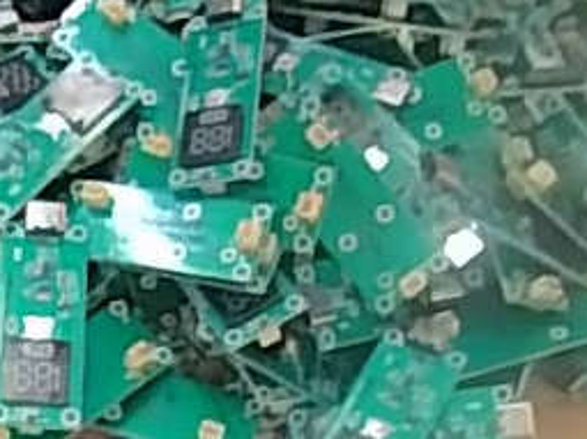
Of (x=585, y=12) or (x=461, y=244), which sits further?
(x=585, y=12)

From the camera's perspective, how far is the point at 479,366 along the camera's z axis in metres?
0.306

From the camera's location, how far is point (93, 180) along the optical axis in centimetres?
31.1

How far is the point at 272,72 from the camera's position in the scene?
326 millimetres

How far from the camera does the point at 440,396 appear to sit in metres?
0.300

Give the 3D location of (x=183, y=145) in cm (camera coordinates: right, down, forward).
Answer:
(-2.4, -1.6, 30.5)

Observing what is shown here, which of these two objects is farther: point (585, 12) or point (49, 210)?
point (585, 12)

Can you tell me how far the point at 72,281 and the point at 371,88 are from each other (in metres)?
0.080

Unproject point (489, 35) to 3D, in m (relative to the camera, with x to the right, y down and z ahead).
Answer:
(0.047, -0.045, 0.350)

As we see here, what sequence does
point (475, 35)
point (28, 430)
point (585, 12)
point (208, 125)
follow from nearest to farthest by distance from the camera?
point (28, 430)
point (208, 125)
point (475, 35)
point (585, 12)

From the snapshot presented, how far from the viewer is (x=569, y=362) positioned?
326 millimetres

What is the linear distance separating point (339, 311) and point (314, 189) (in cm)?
2.8

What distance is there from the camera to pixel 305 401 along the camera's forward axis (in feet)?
1.007

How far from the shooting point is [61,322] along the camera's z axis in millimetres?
290

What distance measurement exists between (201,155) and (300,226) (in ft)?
0.088

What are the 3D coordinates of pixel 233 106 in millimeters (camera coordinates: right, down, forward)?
(-13, -25, 309)

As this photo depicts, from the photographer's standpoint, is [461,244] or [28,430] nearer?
[28,430]

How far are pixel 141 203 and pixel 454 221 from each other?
6.7 cm

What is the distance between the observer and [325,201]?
301 mm

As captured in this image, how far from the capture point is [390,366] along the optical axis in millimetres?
304

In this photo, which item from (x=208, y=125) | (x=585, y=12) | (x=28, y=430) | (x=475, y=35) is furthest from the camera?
(x=585, y=12)

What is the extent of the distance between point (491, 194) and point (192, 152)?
0.067m

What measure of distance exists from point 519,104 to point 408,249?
0.053 metres
